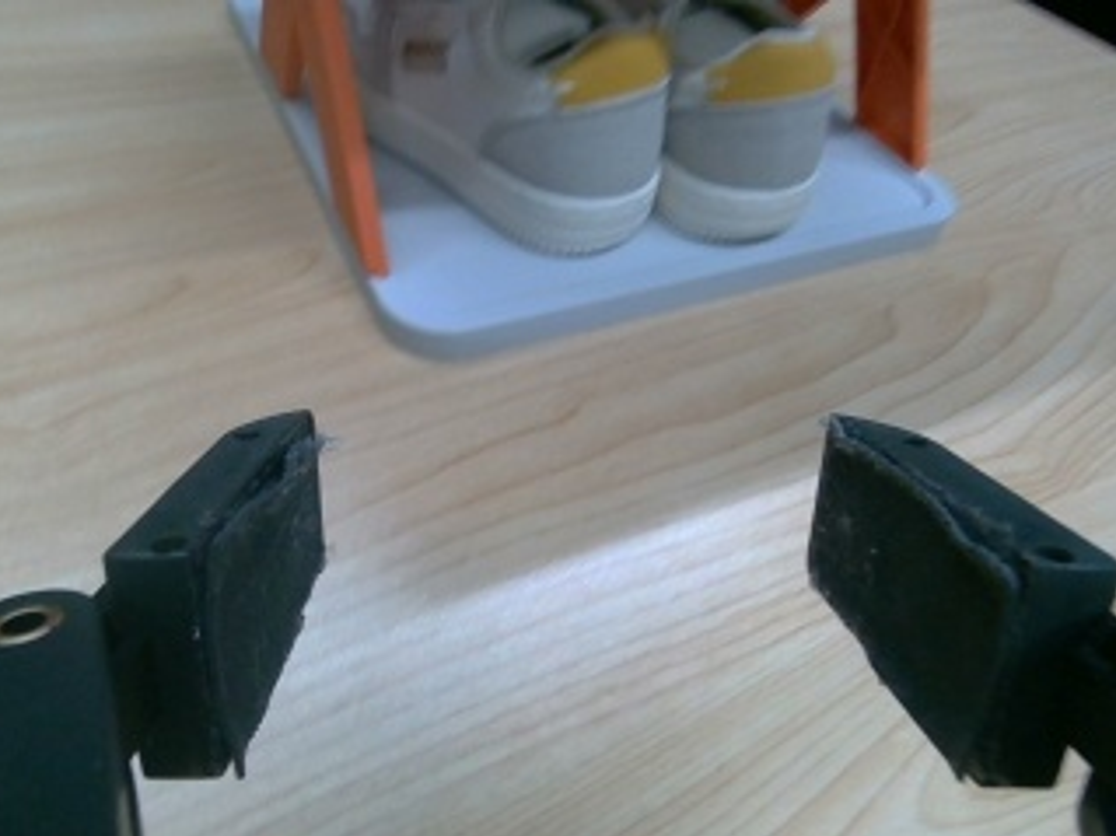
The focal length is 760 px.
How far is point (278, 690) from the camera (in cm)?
16.5
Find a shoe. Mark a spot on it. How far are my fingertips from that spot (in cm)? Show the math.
Where the fingertips would meet: at (562, 463), depth ≈ 11.2 cm
Shoe: at (753, 61), depth ≈ 22.8 cm
Forward = object depth - fingertip depth = 22.8 - 11.2 = 11.6 cm
Right of the fingertips ≈ 6.9 cm
Down from the fingertips ≈ -11.5 cm
Straight-line distance = √(forward² + right² + down²) = √(11.6² + 6.9² + (-11.5)²) = 17.7 cm
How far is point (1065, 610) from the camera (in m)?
0.06
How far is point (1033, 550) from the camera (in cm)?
6.5
